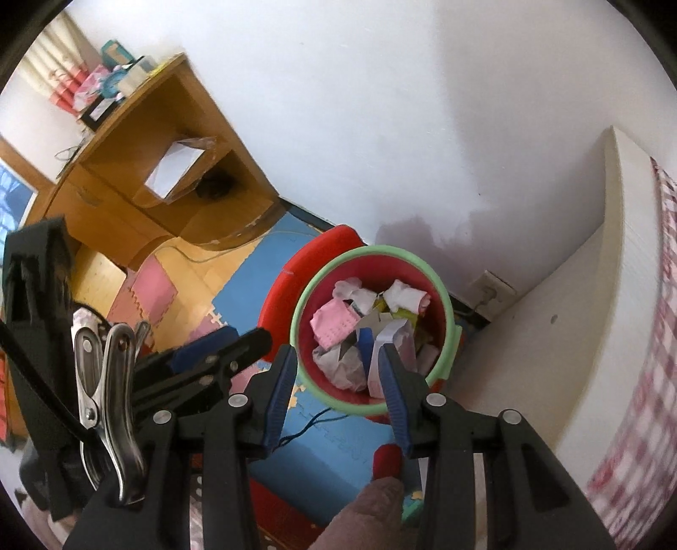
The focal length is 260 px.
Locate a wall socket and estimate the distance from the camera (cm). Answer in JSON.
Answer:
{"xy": [490, 292], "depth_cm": 51.6}

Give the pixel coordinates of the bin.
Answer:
[440, 313]

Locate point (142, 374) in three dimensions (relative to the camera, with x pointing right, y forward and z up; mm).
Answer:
(-123, 121, -56)

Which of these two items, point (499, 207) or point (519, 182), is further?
point (499, 207)

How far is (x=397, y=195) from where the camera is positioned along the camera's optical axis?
48.0cm

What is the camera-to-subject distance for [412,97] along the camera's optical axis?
25.3 centimetres

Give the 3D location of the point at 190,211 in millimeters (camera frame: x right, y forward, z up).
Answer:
(-726, 1086, 351)

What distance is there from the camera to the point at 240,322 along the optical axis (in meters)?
0.996

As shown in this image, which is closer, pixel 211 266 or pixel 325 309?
pixel 325 309

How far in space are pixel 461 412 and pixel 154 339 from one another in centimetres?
146.7

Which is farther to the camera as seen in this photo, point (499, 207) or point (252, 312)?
point (252, 312)

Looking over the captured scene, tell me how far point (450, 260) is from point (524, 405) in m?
0.415

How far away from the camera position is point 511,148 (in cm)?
21.9

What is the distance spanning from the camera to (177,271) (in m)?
1.196

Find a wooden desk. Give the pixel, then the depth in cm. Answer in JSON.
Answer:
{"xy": [139, 186], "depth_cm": 79.4}

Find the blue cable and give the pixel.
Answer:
(313, 423)

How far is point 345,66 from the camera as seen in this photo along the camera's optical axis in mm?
261

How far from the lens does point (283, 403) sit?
8.9 cm

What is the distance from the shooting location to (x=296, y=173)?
0.702 m

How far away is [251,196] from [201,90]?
0.579m

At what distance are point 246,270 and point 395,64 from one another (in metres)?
0.991
